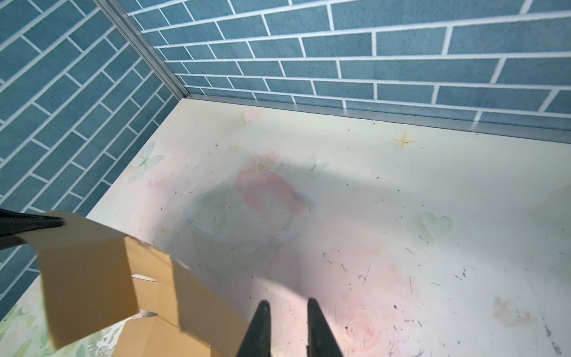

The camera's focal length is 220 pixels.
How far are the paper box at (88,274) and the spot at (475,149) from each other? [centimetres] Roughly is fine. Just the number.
45
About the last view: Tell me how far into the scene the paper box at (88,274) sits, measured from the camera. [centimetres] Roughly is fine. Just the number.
15
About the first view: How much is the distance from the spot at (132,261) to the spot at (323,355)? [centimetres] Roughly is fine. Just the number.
16
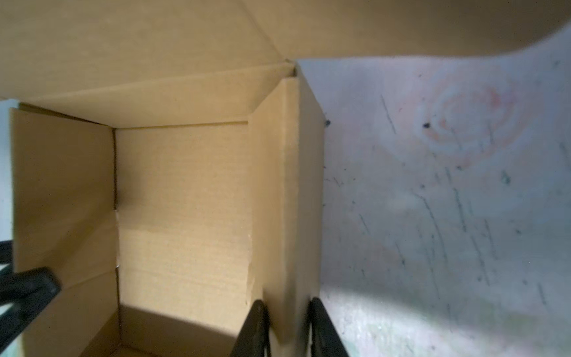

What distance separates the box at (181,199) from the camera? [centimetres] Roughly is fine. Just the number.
14
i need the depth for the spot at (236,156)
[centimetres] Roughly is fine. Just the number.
13
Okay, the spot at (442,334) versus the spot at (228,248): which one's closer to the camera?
spot at (442,334)
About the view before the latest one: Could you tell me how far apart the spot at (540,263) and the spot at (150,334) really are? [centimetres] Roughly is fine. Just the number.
51
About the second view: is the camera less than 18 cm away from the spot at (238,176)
yes
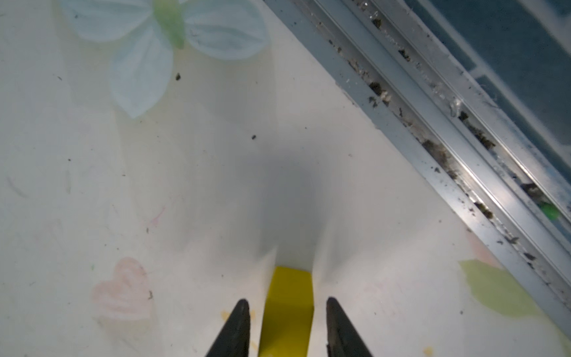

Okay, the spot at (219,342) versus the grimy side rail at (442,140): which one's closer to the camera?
spot at (219,342)
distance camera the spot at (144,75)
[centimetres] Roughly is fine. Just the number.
12
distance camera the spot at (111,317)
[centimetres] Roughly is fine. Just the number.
12
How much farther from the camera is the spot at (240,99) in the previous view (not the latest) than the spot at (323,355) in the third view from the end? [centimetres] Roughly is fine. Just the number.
3
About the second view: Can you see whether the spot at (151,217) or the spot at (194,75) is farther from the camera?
spot at (151,217)
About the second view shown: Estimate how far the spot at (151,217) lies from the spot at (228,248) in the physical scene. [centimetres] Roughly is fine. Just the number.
6
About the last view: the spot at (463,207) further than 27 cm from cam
no
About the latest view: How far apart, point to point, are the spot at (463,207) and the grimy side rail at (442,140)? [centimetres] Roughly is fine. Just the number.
3
